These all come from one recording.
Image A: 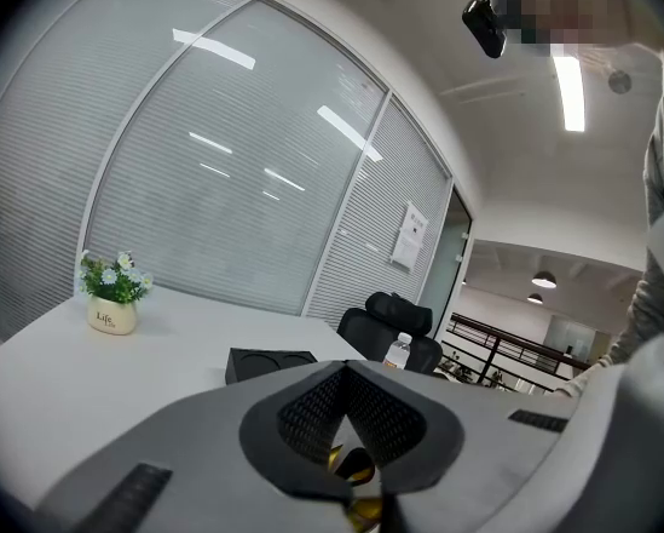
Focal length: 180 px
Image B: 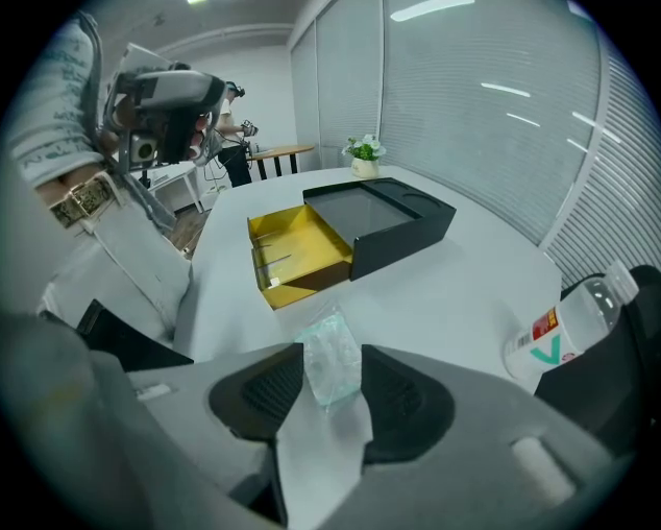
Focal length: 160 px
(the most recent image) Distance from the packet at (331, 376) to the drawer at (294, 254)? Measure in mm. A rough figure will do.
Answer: Approximately 204 mm
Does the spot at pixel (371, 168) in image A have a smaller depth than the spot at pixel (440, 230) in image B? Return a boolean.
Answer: False
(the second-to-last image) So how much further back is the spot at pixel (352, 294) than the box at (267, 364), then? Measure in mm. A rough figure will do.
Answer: Approximately 833 mm
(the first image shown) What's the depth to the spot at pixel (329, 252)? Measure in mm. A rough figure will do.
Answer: Approximately 1036 mm
